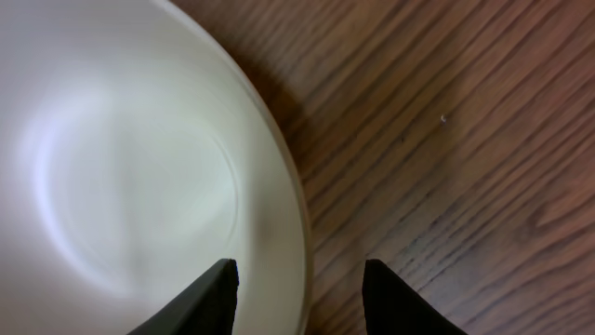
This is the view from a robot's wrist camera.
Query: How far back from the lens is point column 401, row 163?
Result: 13.8 cm.
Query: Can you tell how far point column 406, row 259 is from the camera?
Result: 14.6 cm.
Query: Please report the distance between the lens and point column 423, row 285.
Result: 14.8 cm.
